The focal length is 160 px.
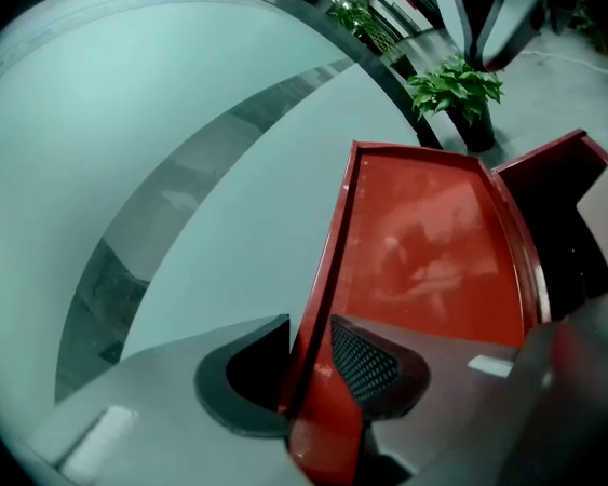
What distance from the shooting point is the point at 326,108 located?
0.220 meters

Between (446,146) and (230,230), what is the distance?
1.457 m

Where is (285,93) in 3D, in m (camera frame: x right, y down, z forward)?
(-0.027, -0.204, 0.173)

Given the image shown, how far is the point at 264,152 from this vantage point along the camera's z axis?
5.25 inches

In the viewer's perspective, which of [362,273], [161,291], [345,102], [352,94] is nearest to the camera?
[161,291]

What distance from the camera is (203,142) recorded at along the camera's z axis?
0.104 metres

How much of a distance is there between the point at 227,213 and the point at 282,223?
1.69 inches

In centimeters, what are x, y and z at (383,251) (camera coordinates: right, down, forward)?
(6.6, 0.7, 12.6)

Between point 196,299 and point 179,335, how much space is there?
0.024 metres

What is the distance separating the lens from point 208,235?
9.7 centimetres

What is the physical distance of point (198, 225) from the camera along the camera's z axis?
9.4cm

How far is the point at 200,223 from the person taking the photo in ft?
0.313

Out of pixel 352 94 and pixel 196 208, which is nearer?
pixel 196 208

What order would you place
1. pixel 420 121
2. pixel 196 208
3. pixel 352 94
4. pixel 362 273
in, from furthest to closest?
pixel 420 121 > pixel 352 94 > pixel 362 273 > pixel 196 208

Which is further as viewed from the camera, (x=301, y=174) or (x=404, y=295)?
(x=301, y=174)

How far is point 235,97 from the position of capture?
128 millimetres

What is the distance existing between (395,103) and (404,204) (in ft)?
3.771

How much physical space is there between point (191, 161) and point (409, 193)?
195 millimetres

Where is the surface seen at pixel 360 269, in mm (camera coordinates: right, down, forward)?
(44, 21, 124)

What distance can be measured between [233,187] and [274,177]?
3.8 centimetres

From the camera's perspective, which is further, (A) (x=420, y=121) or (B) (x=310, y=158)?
(A) (x=420, y=121)

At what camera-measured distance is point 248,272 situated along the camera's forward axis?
10.7 cm

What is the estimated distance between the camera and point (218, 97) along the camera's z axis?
117mm
